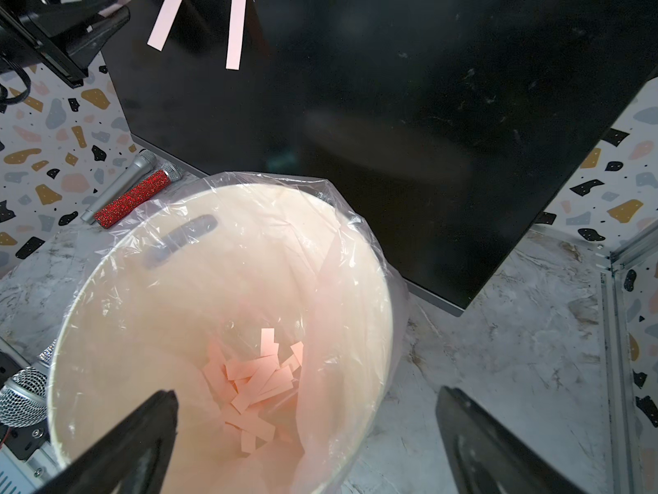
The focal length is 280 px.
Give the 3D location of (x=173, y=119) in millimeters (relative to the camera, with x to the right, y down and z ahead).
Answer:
(-238, -181, 402)

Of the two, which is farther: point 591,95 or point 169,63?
point 169,63

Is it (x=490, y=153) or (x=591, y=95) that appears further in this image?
(x=490, y=153)

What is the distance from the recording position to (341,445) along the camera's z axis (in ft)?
0.57

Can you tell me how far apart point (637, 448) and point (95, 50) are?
2.895 feet

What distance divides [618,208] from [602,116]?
1.856 ft

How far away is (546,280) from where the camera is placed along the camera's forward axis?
579mm

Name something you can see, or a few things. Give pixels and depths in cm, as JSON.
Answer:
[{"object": "silver microphone", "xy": [121, 179], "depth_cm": 67.7}, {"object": "cream bin", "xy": [61, 341], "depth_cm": 19.3}]

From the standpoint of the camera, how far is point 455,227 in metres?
0.27

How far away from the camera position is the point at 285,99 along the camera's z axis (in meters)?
0.29

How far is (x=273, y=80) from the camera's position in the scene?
11.05 inches

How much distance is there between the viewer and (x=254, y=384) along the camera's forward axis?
36.9 centimetres

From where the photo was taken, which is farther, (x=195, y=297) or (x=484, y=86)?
(x=195, y=297)

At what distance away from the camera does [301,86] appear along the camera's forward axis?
0.27 metres

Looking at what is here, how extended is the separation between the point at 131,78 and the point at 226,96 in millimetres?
210

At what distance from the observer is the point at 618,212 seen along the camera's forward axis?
1.930 ft

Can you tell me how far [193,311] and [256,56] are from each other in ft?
0.90

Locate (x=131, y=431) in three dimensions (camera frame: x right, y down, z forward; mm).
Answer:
(-53, 46, 70)
